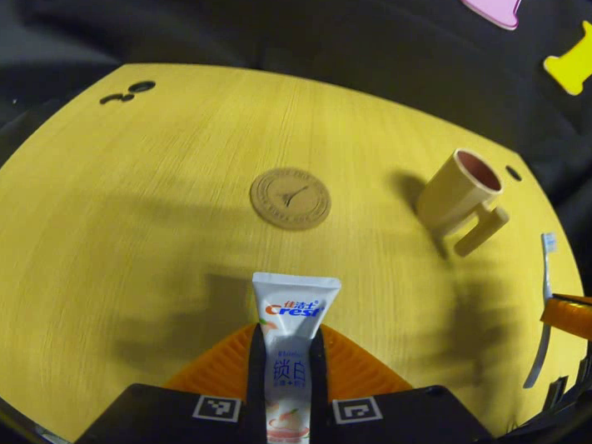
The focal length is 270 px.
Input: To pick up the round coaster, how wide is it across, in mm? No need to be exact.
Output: Roughly 91 mm.
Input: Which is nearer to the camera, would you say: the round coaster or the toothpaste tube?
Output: The toothpaste tube.
